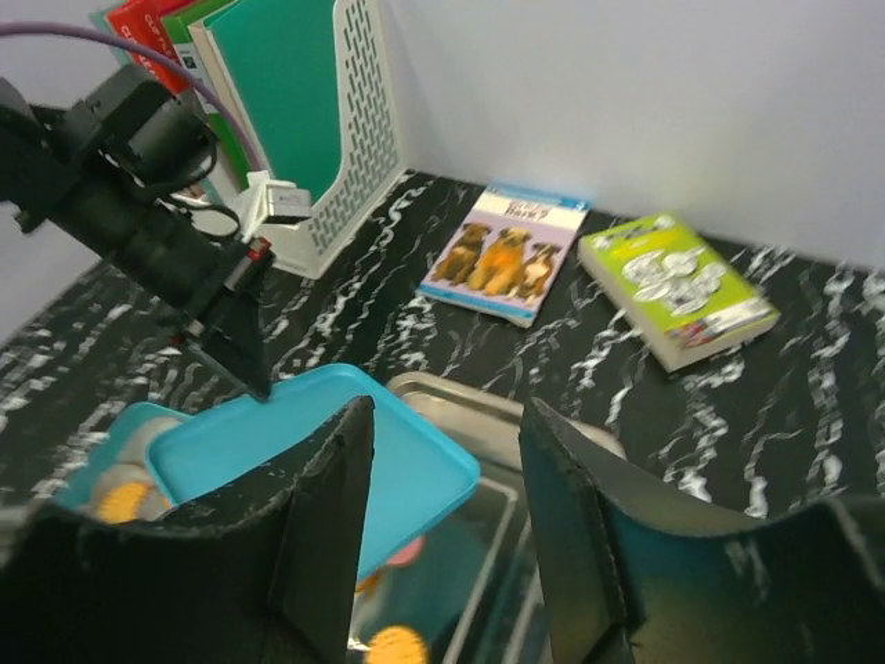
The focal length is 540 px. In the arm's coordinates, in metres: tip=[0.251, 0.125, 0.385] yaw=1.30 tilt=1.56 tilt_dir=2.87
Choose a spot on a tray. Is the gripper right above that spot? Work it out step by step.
Tray: pixel (425, 476)
Going straight down, the gripper lands at: (497, 655)
Error right in the picture ~ -0.041 m
Error up in the picture ~ 0.094 m
Picture right, in the arm's axes = (cos(yaw), sin(yaw)) = (cos(1.30), sin(1.30)) = (0.267, 0.964)
Picture up, in the arm's axes = (-sin(yaw), cos(yaw)) = (-0.964, 0.267)
Move = error right * picture right + error up * picture up = -0.041 * (0.267, 0.964) + 0.094 * (-0.964, 0.267) = (-0.102, -0.014) m
New position = tip + move = (0.251, 0.125) + (-0.102, -0.014) = (0.149, 0.111) m
Length of the move = sqrt((-0.102)**2 + (-0.014)**2) = 0.103 m
Lined up (within 0.02 m)? 0.103 >= 0.02, so no
